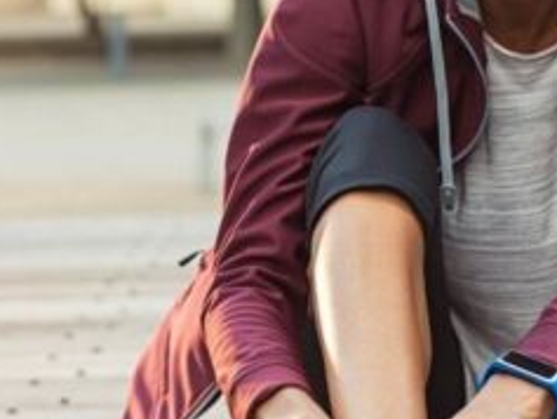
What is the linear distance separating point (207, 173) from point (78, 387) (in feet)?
28.8

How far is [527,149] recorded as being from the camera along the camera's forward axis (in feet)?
12.8

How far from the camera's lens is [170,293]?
7464 mm

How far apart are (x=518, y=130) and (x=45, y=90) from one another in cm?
2548

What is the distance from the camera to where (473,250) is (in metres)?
3.92

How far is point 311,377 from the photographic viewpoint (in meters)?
3.86

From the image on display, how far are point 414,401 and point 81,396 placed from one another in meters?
2.17

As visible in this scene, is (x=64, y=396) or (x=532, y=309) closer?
(x=532, y=309)

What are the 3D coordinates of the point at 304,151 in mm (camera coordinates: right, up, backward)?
(36, 80, -3790)

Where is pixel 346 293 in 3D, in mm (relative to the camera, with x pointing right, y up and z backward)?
(88, -108, -3538)

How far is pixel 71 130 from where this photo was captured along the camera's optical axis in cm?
2161

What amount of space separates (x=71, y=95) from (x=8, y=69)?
6.48m

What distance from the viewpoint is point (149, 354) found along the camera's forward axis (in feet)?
13.6

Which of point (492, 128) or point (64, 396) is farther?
point (64, 396)

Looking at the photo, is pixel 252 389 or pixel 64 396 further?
pixel 64 396

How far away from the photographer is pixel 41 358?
610cm

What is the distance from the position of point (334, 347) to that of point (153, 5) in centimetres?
4880

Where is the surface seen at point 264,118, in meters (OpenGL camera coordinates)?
(-0.02, 0.13, -3.82)

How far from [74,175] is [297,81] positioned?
12511 mm

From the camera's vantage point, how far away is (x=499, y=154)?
12.8ft

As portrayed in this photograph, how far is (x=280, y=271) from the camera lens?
377cm
